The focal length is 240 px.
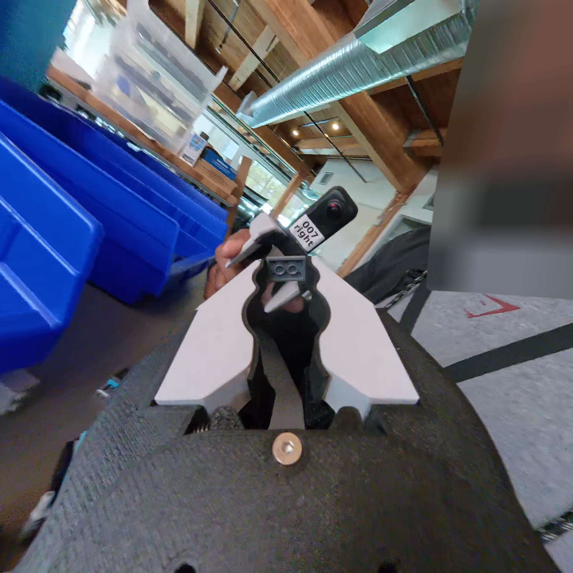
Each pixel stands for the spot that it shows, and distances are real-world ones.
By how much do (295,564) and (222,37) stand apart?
7003 mm

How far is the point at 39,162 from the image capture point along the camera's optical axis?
202 mm

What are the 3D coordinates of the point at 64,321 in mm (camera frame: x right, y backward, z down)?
(-111, -121, 18)

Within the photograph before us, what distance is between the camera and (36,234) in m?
0.124

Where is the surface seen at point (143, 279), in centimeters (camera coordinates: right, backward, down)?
(-13.9, -23.4, -0.7)

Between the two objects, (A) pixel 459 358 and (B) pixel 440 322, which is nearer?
(A) pixel 459 358

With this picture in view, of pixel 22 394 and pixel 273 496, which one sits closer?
pixel 273 496

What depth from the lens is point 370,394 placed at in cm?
6.4

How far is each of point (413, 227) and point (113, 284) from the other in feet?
14.998

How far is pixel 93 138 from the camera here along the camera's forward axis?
0.374m

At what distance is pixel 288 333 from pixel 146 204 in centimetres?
26.0

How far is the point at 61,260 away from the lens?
0.120 metres

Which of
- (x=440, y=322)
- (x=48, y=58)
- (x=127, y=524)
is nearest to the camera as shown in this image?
(x=127, y=524)

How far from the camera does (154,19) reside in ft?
3.602

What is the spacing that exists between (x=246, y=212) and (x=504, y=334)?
84.26 inches

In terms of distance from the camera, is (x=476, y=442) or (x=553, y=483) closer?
(x=476, y=442)

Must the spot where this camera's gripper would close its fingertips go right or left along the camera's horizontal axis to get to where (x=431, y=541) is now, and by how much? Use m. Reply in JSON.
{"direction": "right", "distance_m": 0.023}

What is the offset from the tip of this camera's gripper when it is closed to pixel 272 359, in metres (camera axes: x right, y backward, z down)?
(-0.020, -0.184, 0.119)

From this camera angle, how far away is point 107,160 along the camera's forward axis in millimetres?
381

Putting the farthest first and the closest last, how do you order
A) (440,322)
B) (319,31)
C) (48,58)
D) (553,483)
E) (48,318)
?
(319,31) → (48,58) → (440,322) → (553,483) → (48,318)

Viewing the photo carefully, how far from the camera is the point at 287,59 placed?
387.8 cm

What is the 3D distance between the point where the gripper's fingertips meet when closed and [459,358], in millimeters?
180

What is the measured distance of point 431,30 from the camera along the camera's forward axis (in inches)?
59.11

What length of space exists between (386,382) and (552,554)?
18.8 cm

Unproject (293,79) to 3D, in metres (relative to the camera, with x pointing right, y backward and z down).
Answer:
(0.089, -3.057, -2.636)

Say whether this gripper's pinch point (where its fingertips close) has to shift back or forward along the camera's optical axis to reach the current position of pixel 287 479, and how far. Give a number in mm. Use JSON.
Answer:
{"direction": "back", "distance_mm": 106}

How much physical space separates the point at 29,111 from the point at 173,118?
1180 millimetres
